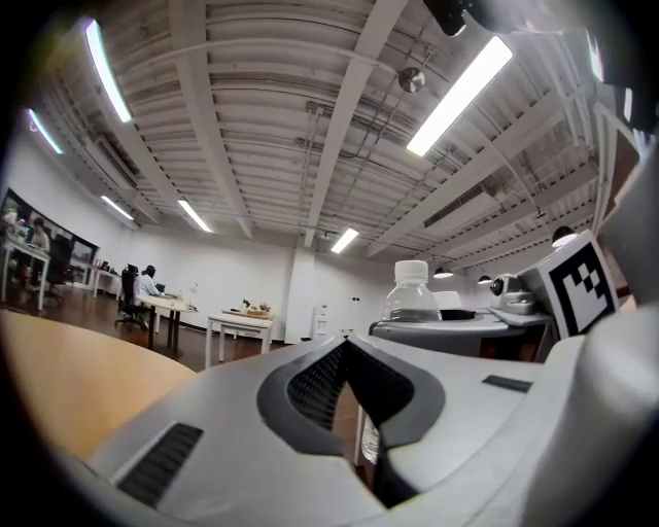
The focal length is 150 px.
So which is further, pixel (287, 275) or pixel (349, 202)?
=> pixel (287, 275)
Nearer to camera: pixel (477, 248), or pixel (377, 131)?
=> pixel (377, 131)
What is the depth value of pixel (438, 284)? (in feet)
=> 14.6 ft
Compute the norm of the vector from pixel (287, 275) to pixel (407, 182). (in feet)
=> 10.9 ft
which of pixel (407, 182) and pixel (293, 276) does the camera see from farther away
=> pixel (293, 276)
